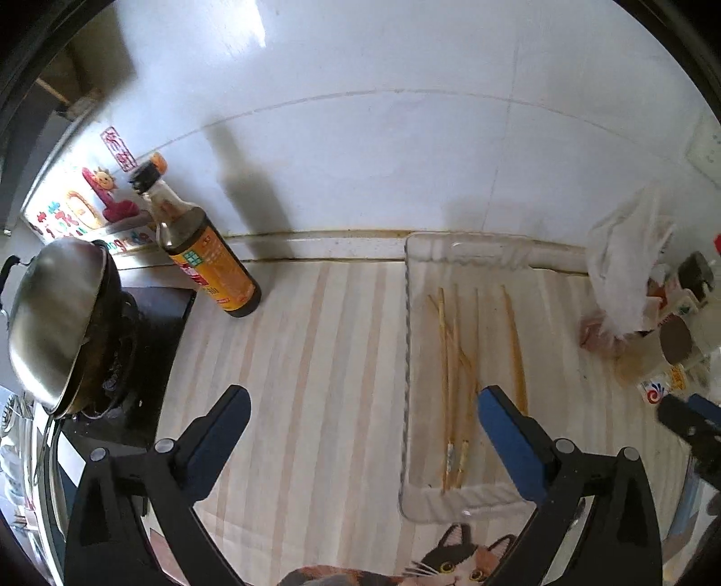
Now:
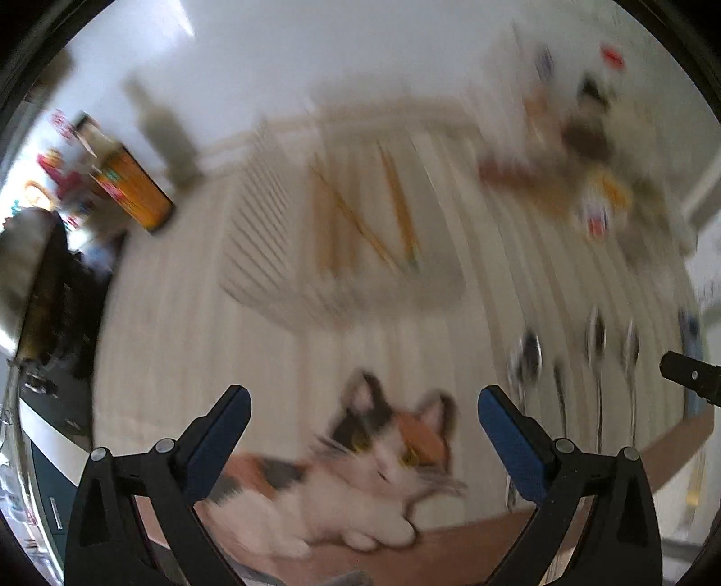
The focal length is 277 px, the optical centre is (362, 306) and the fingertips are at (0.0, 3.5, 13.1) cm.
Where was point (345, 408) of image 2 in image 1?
[439, 543]
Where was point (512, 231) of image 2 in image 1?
[593, 404]
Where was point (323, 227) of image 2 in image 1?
[446, 386]
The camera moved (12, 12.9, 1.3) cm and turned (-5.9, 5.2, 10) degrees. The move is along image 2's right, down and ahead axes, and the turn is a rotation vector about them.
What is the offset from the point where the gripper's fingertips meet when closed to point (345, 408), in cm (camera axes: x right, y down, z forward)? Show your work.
Match in image 1: (439, 543)
Lens distortion: too large to triangulate
Estimated depth ≈ 22.7 cm
Right of the camera ≈ -1.5 cm
Down from the camera ≈ 8.7 cm
From the fingertips = (right, down, depth) − fingertips = (-1.5, 8.7, 22.7) − (0.0, 3.5, 13.1) = (-1.5, 5.2, 9.6) cm
Between the fingers? no
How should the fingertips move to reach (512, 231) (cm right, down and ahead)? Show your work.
Match in image 1: (593, 404)
Lens distortion: too large to triangulate
Estimated depth ≈ 26.6 cm
Right of the camera ≈ 16.5 cm
Down from the camera ≈ -8.3 cm
From the fingertips = (right, down, depth) − fingertips = (16.5, -8.3, 26.6) − (0.0, 3.5, 13.1) = (16.5, -11.8, 13.5) cm
Between the fingers? no
